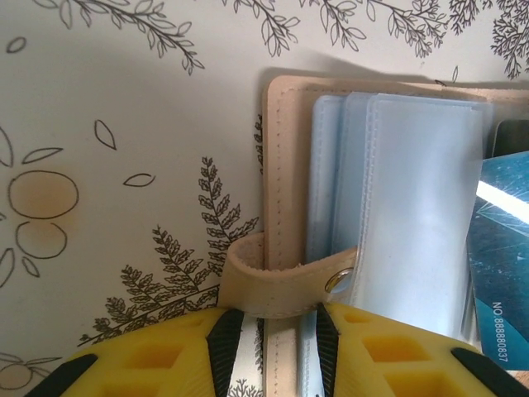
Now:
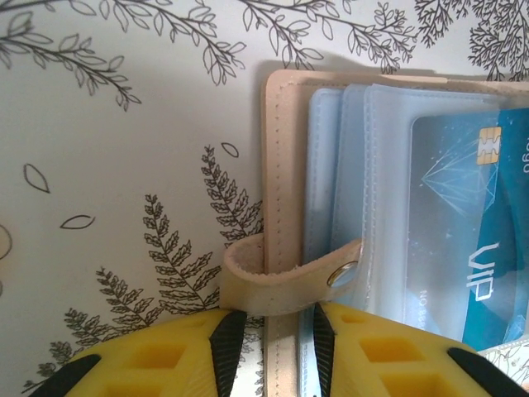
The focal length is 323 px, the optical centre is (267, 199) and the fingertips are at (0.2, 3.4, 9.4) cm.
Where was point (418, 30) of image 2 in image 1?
[449, 18]
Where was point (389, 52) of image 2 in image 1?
[423, 36]
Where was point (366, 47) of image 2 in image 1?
[403, 30]
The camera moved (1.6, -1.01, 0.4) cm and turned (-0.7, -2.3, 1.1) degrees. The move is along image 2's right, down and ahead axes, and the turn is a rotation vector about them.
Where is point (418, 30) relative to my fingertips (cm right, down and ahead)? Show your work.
Same point in image 1: (449, 18)
Lens distortion: small
With the camera's turn undone = (449, 18) rotated by (0.7, 2.3, -1.1) degrees = (464, 5)
Shift in x = 464 - 418 = 46 px
Pixels from centre = 464 - 267 = 197 px
Depth = (focal length * move right - pixels from centre * move ahead) / shift = (323 * 1.6 - 197 * 0.4) / 46 = (516.8 - 78.8) / 46 = 438 / 46 = 9.5 cm
Right of the camera = (x - centre x) * depth / focal length = (418 - 267) * 9.5 / 323 = 4.4 cm
Down from the camera = (y - centre y) * depth / focal length = (30 - 199) * 9.5 / 323 = -5.0 cm
From the fingertips = (right, down, depth) - fingertips = (4.4, -5.0, 9.5) - (0.2, 3.4, 9.4) = (4.2, -8.4, 0.1) cm
Would the fingertips close on that exact spot? no
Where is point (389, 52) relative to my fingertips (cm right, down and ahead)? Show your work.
Same point in image 1: (423, 36)
Lens distortion: small
With the camera's turn undone = (423, 36) rotated by (0.7, 2.3, -1.1) degrees = (437, 24)
Shift in x = 437 - 389 = 48 px
Pixels from centre = 437 - 267 = 170 px
Depth = (focal length * move right - pixels from centre * move ahead) / shift = (323 * 1.6 - 170 * 0.4) / 48 = (516.8 - 68) / 48 = 448.8 / 48 = 9.3 cm
Right of the camera = (x - centre x) * depth / focal length = (389 - 267) * 9.3 / 323 = 3.5 cm
Down from the camera = (y - centre y) * depth / focal length = (52 - 199) * 9.3 / 323 = -4.2 cm
From the fingertips = (right, down, depth) - fingertips = (3.5, -4.2, 9.3) - (0.2, 3.4, 9.4) = (3.3, -7.6, -0.1) cm
Would the fingertips close on that exact spot? no
